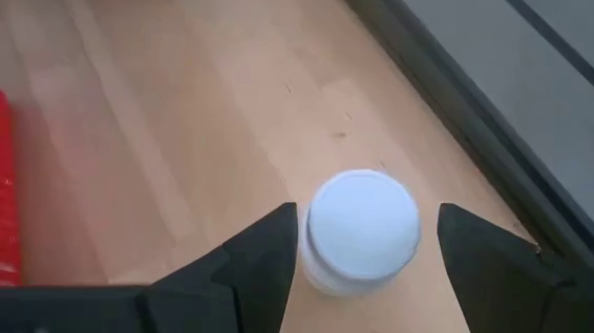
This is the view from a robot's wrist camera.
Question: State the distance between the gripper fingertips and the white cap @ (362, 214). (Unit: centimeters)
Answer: The gap is 0.8 cm.

